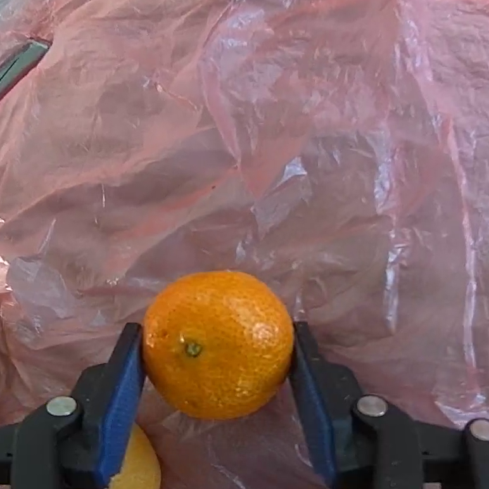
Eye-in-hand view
Up or down in the image: which way must the orange located at (x=218, y=332) move to reach the red plastic bag located at (x=488, y=198)?
up
Can you tell me if the orange located at (x=218, y=332) is too wide for a gripper that opens to 6.8 cm? Yes or no?
no
For a robot that picked up the orange located at (x=218, y=332), which way would it carry it to reach the red plastic bag located at (x=488, y=198), left or right in the frame?
right
